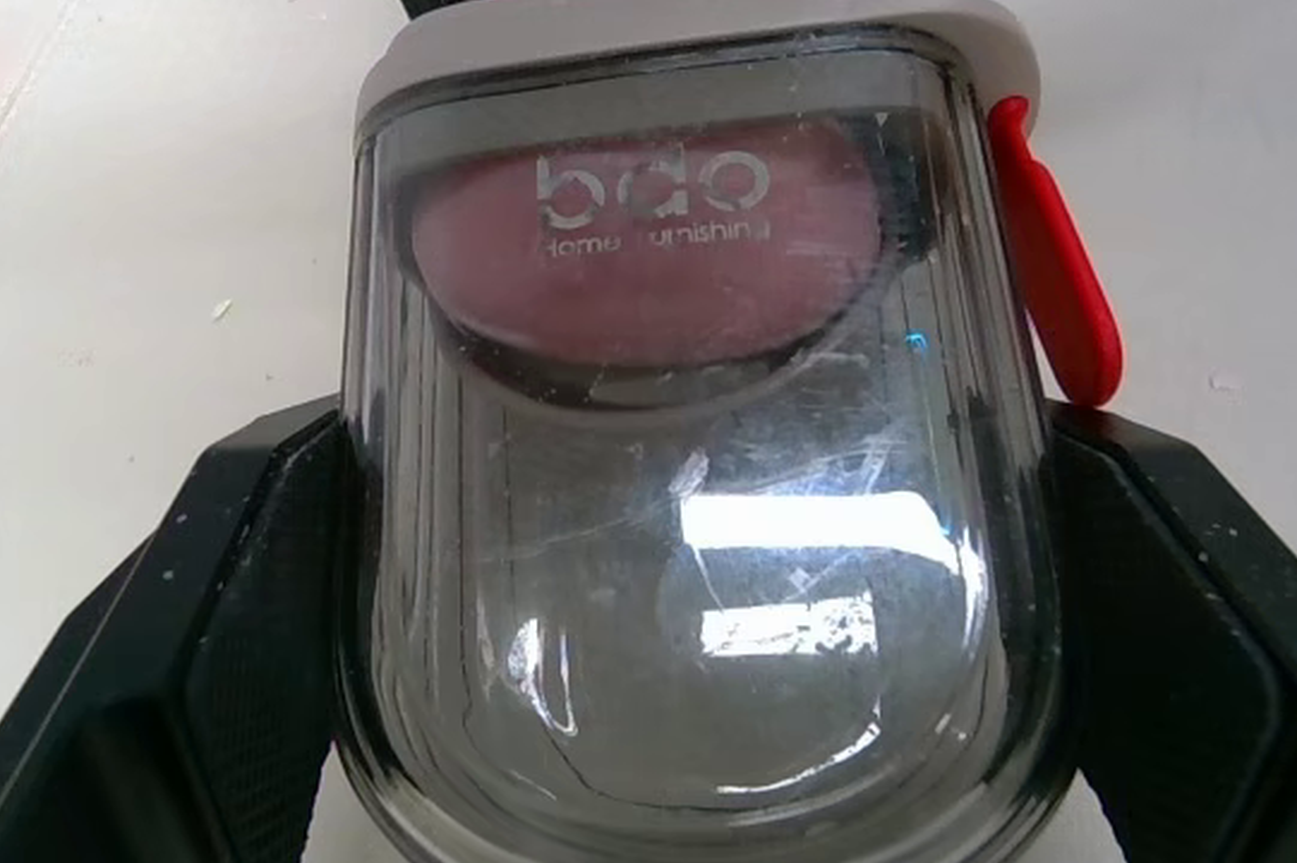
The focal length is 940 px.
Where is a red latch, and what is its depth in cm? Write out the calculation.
Position in the image: (1053, 260)
Edge pixels: (990, 117), (1107, 403)
Apparent size = √((1107 - 990)² + (403 - 117)²) = 309 px
Actual size ≈ 3.1 cm
Depth = focal length × actual size / apparent size = 940 × 3.1 / 309 = 9.4 cm
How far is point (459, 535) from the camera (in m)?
0.08
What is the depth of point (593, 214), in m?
0.09
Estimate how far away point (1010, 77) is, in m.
0.10
